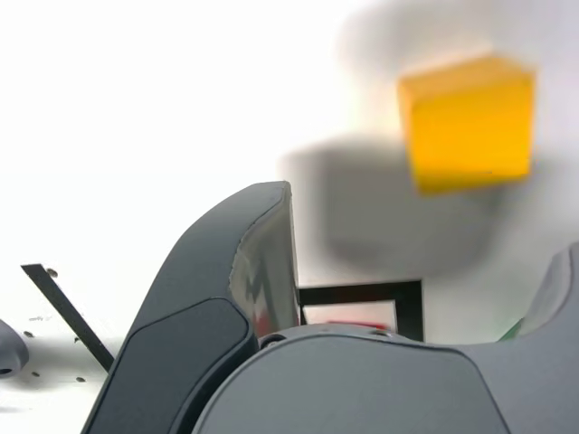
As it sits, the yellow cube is 4.4 cm tall.
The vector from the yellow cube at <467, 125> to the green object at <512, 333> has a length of 17.6 cm.
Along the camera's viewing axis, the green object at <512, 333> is 23.0 cm out.
